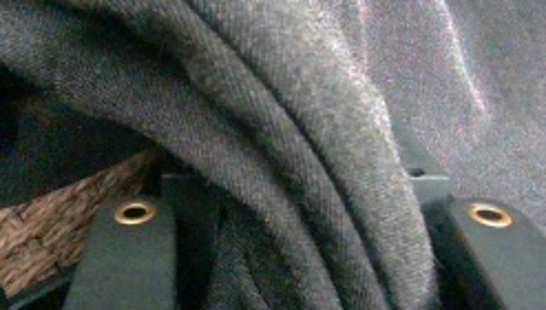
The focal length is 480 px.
**Question:** Of pixel (47,36) and pixel (25,169), which one is farther from the camera? Tell me briefly.
**Answer:** Probably pixel (25,169).

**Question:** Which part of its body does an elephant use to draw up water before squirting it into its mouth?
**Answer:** Its trunk

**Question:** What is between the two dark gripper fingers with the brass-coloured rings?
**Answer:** Folded dark grey fabric

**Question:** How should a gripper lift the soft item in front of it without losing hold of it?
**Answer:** Pinch a thick fold firmly and lift it slowly so it doesn't slip.

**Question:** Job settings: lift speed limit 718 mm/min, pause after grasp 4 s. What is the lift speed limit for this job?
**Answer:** 718 mm/min

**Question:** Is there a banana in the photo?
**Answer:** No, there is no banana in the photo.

